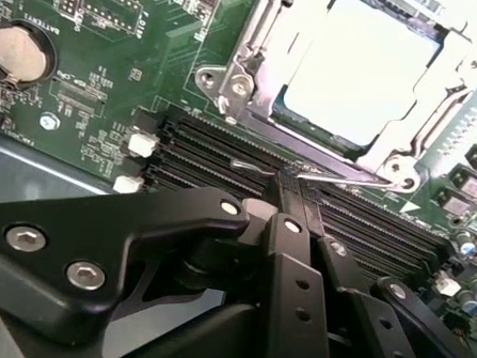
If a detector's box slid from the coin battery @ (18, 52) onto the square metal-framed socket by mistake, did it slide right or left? right
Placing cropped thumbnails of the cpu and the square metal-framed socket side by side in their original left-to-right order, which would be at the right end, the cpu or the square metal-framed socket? the cpu
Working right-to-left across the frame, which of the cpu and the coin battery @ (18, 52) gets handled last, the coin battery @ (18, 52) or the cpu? the coin battery
